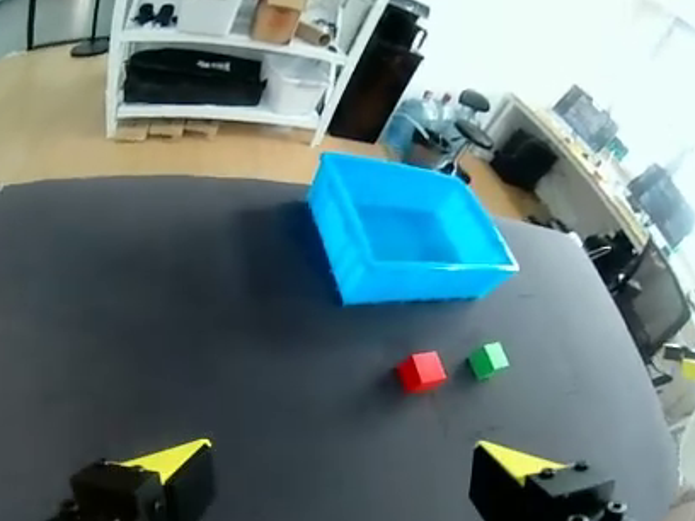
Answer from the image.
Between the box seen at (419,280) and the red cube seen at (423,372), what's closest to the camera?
the red cube
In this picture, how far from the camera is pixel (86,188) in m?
about 0.316 m
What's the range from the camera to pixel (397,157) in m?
about 2.240 m
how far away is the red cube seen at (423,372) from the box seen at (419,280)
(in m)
about 0.096 m
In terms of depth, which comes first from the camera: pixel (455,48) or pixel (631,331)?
pixel (631,331)
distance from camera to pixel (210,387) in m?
about 0.248 m
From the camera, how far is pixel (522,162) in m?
about 2.685 m
